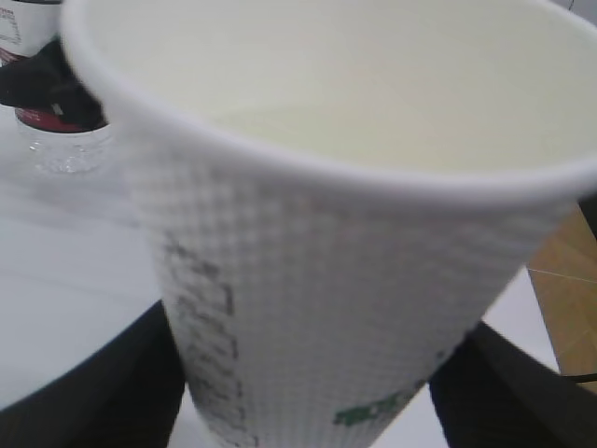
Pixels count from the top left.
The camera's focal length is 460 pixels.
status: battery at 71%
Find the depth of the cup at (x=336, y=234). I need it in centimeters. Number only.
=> 6.0
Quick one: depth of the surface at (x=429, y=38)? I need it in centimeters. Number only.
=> 11.3
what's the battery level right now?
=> the battery is at 71%.
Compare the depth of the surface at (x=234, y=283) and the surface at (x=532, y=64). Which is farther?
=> surface at (x=532, y=64)
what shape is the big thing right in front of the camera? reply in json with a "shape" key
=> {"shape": "tapered round cup, wider at the rim and narrower toward the base"}
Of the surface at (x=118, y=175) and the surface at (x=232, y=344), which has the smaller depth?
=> surface at (x=232, y=344)
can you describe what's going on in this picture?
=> a pale patterned cup fills most of the view, with dark blurry gripper fingers on either side of its lower part. behind it is a white surface, with a clear container with a dark red band and something black beside it at the upper left. a brown wooden-looking floor shows at the right edge.
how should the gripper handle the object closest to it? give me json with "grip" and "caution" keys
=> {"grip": "hold it gently from both sides and keep it upright", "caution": "don't squeeze hard, the thin wall could crumple"}
